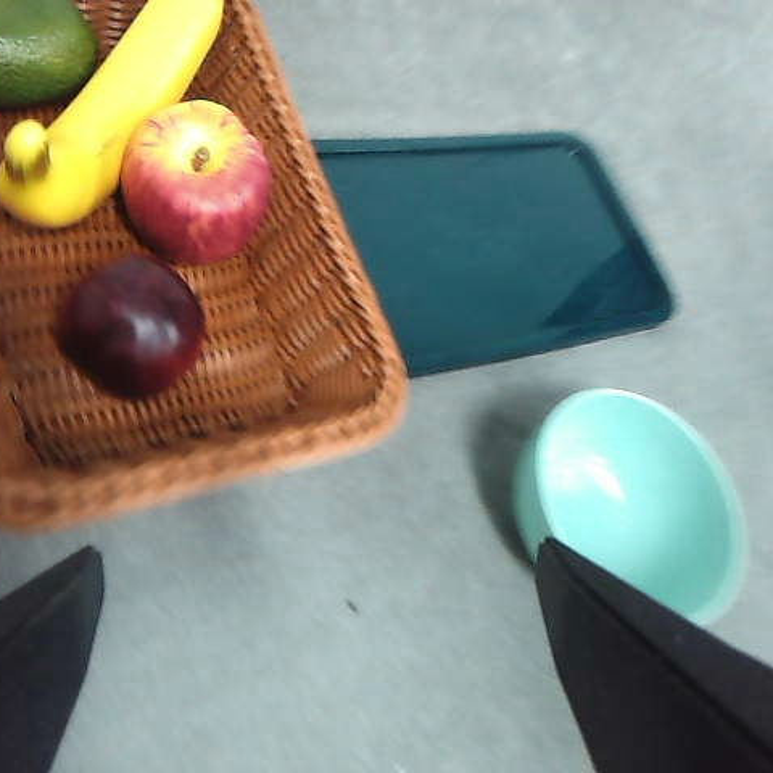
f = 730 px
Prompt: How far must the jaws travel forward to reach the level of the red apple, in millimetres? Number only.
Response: 234

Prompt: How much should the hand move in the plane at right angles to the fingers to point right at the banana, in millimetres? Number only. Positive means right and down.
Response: (-102, -74)

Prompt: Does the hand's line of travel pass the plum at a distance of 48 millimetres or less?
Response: nope

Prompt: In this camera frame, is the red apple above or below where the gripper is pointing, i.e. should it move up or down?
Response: up

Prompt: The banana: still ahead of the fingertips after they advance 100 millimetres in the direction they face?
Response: yep

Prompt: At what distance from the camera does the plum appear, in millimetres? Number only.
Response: 295

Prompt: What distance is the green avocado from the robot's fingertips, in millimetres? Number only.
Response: 325

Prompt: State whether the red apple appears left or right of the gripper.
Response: left

